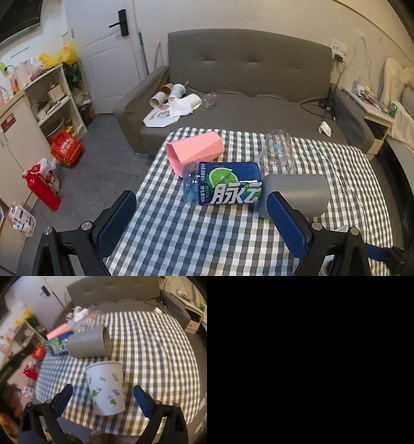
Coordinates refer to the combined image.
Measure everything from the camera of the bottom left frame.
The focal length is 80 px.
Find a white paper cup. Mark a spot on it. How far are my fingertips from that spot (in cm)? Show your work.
Where the fingertips would meet: pixel (104, 384), depth ≈ 12.9 cm
White paper cup: pixel (107, 388), depth ≈ 11.1 cm
Forward = object depth - fingertip depth = 11.1 - 12.9 = -1.8 cm
Right of the fingertips ≈ 0.5 cm
Down from the fingertips ≈ 0.1 cm
Straight-line distance = √(forward² + right² + down²) = √((-1.8)² + 0.5² + 0.1²) = 1.9 cm
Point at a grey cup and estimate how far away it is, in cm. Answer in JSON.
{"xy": [87, 344], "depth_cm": 16.4}
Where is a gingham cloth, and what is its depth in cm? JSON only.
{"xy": [155, 353], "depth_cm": 16.9}
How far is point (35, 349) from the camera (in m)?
1.07
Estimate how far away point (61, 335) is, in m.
0.21
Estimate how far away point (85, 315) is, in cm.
76.0
